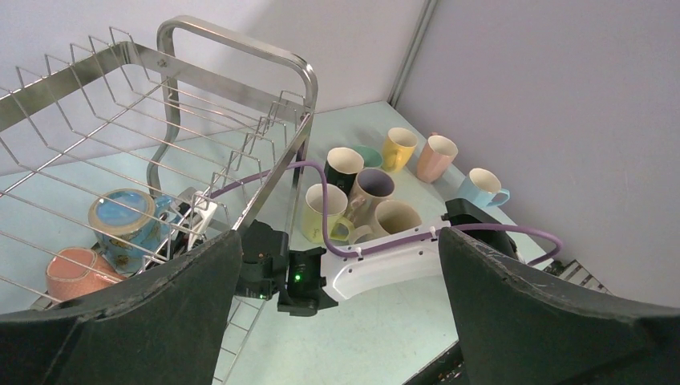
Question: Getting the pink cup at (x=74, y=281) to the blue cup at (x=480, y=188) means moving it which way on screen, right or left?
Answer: right

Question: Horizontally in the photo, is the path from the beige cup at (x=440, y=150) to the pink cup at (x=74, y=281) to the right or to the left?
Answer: left

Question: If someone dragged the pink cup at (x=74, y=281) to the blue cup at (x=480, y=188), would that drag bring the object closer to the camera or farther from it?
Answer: farther

